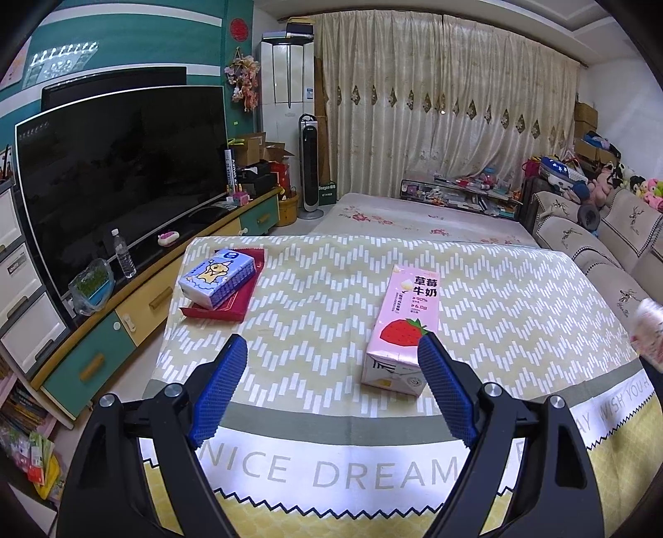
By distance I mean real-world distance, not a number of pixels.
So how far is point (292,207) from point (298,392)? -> Roughly 210.6 centimetres in a straight line.
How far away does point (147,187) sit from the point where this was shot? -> Point (147,187) sits about 109.0 centimetres away.
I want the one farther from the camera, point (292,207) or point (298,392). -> My answer is point (292,207).
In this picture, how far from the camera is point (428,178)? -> It's about 239.2 centimetres away.
